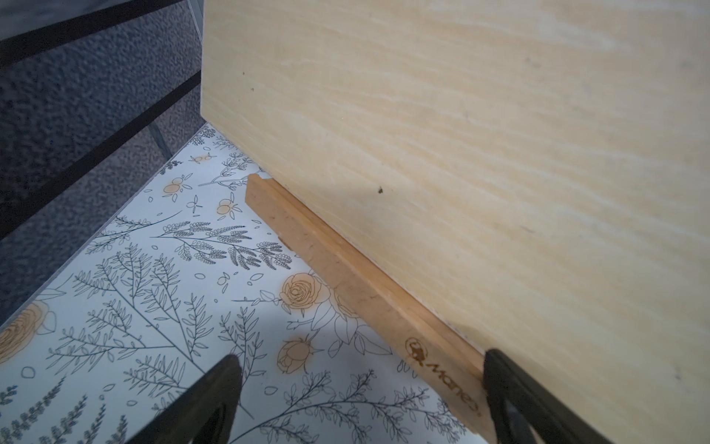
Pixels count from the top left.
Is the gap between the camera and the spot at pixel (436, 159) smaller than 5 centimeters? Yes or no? no
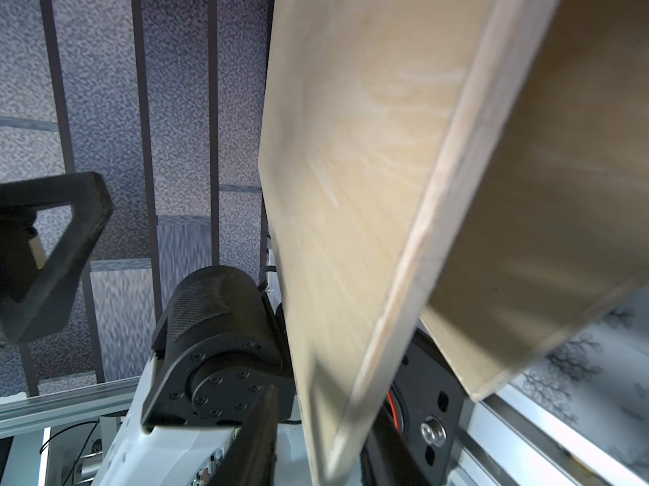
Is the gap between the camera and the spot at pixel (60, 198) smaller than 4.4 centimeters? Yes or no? no
